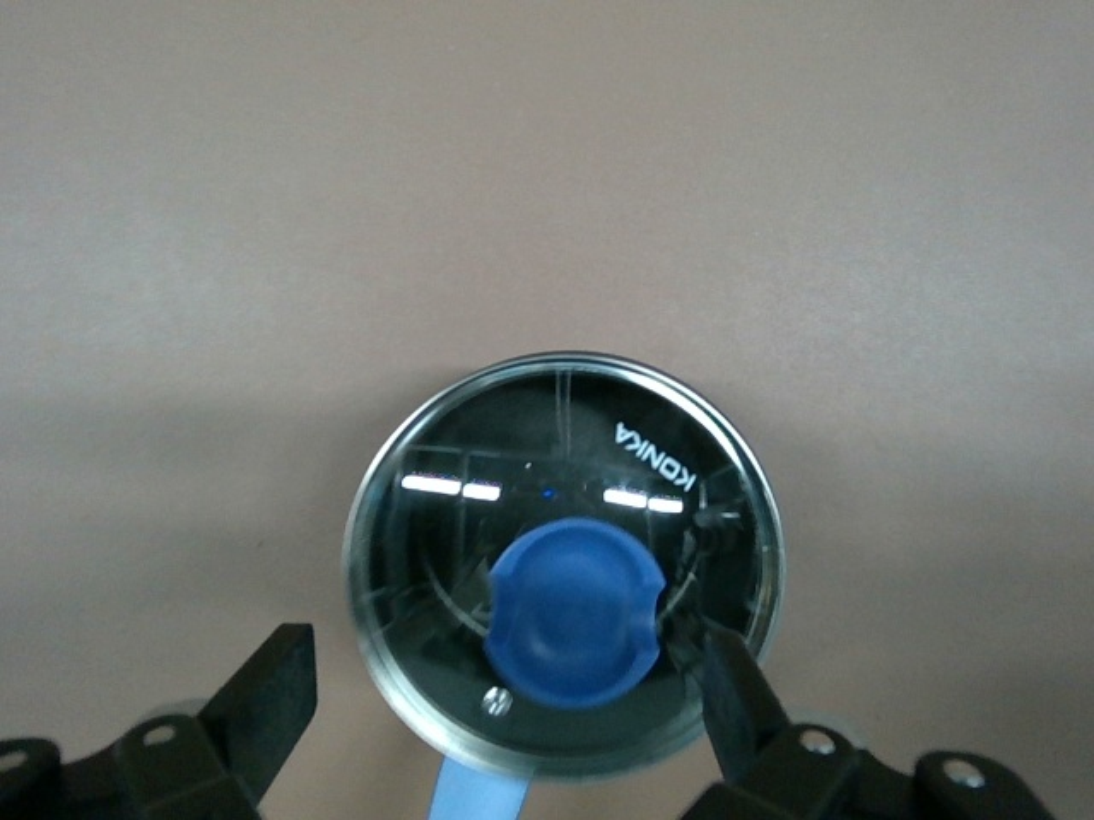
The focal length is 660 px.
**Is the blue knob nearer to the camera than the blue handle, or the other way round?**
The blue knob.

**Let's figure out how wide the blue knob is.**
62 millimetres.

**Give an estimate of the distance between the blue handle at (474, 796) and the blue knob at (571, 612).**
114 millimetres.

